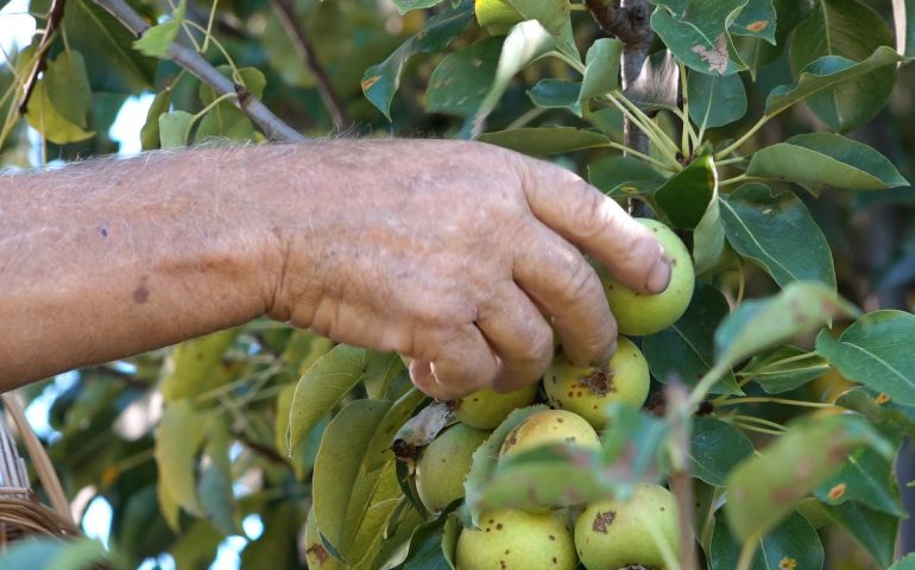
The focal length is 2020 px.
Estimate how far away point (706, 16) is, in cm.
106.6
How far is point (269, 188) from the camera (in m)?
1.026
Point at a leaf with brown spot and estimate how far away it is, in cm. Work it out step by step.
Pixel: (793, 470)
Edges: (727, 515), (865, 420)
Size in the image = sqrt((865 - 727)^2 + (515 - 420)^2) = 168 px
Actual size ≈ 6.0 cm
Distance = focal length * actual size / size in the image = 2020 * 6.0 / 168 = 72.1 cm
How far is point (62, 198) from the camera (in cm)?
106.5
